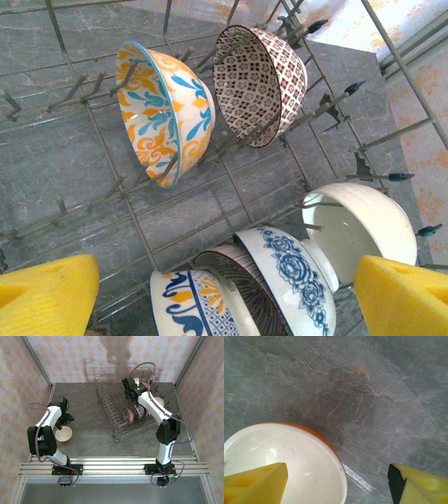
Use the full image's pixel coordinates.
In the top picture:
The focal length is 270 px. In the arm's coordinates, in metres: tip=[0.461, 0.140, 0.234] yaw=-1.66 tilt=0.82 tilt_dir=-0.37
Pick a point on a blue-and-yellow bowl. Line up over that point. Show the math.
Blue-and-yellow bowl: pixel (190, 304)
Spot straight below the gripper: (169, 262)
Error right in the image ≈ 0.003 m
Error up in the image ≈ -0.025 m
Image right, in the arm's axes = (cos(yaw), sin(yaw)) = (cos(-1.66), sin(-1.66)) = (-0.089, -0.996)
Image up, in the arm's axes = (-sin(yaw), cos(yaw)) = (0.996, -0.089)
Move = error right · image right + error up · image up = 0.003 · (-0.089, -0.996) + (-0.025) · (0.996, -0.089) = (-0.025, -0.001) m
Target = tip + move = (0.461, 0.140) + (-0.025, -0.001) = (0.436, 0.139) m
Length of the move = √((-0.025)² + (-0.001)²) = 0.025 m
Lined up to begin with (within 0.02 m)? 0.025 ≥ 0.02, so no
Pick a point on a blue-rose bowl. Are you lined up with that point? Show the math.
Blue-rose bowl: pixel (290, 276)
Spot straight below the gripper: (169, 262)
Error right in the image ≈ 0.071 m
Error up in the image ≈ -0.009 m
Image right, in the arm's axes = (cos(yaw), sin(yaw)) = (cos(-1.66), sin(-1.66)) = (-0.089, -0.996)
Image up, in the arm's axes = (-sin(yaw), cos(yaw)) = (0.996, -0.089)
Move = error right · image right + error up · image up = 0.071 · (-0.089, -0.996) + (-0.009) · (0.996, -0.089) = (-0.015, -0.070) m
Target = tip + move = (0.461, 0.140) + (-0.015, -0.070) = (0.446, 0.070) m
Length of the move = √((-0.015)² + (-0.070)²) = 0.072 m
Lined up (within 0.02 m)? 0.072 ≥ 0.02, so no
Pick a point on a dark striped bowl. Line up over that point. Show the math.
Dark striped bowl: pixel (234, 276)
Spot straight below the gripper: (169, 262)
Error right in the image ≈ 0.043 m
Error up in the image ≈ -0.010 m
Image right, in the arm's axes = (cos(yaw), sin(yaw)) = (cos(-1.66), sin(-1.66)) = (-0.089, -0.996)
Image up, in the arm's axes = (-sin(yaw), cos(yaw)) = (0.996, -0.089)
Move = error right · image right + error up · image up = 0.043 · (-0.089, -0.996) + (-0.010) · (0.996, -0.089) = (-0.014, -0.042) m
Target = tip + move = (0.461, 0.140) + (-0.014, -0.042) = (0.447, 0.098) m
Length of the move = √((-0.014)² + (-0.042)²) = 0.044 m
Lined up to begin with (within 0.02 m)? 0.044 ≥ 0.02, so no
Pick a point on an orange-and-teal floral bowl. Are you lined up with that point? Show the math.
Orange-and-teal floral bowl: pixel (164, 113)
Spot straight below the gripper: (169, 262)
Error right in the image ≈ -0.020 m
Error up in the image ≈ 0.144 m
Image right, in the arm's axes = (cos(yaw), sin(yaw)) = (cos(-1.66), sin(-1.66)) = (-0.089, -0.996)
Image up, in the arm's axes = (-sin(yaw), cos(yaw)) = (0.996, -0.089)
Move = error right · image right + error up · image up = -0.020 · (-0.089, -0.996) + 0.144 · (0.996, -0.089) = (0.145, 0.007) m
Target = tip + move = (0.461, 0.140) + (0.145, 0.007) = (0.606, 0.147) m
Length of the move = √(0.145² + 0.007²) = 0.145 m
Lined up (within 0.02 m)? 0.145 ≥ 0.02, so no
